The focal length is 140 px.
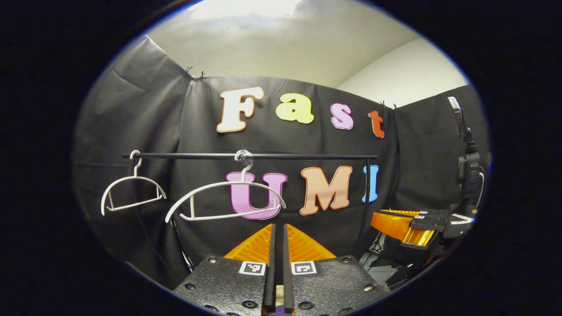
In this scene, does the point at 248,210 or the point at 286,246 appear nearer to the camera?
the point at 286,246

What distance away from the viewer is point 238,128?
69.4cm

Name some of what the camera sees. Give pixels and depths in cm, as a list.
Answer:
- thin black horizontal rail [250,155]: 34.0 cm

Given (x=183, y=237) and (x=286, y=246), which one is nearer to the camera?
(x=286, y=246)

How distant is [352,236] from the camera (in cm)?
67.8

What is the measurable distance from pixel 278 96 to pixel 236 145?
1.428 ft

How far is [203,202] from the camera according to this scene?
592mm

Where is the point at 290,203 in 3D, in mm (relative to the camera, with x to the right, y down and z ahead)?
(44, 241, 666)

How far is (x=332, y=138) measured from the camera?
782 millimetres

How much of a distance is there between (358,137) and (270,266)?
95.2cm

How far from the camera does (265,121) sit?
729 mm

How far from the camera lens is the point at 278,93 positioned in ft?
2.599

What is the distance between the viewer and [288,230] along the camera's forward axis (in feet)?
0.424

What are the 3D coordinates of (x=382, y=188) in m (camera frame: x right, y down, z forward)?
(0.660, 0.209, 0.725)

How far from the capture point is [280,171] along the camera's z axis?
2.255 ft

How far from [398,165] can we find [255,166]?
97.5 cm

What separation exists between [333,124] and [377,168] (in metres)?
0.433

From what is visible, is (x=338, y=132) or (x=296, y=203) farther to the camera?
(x=338, y=132)
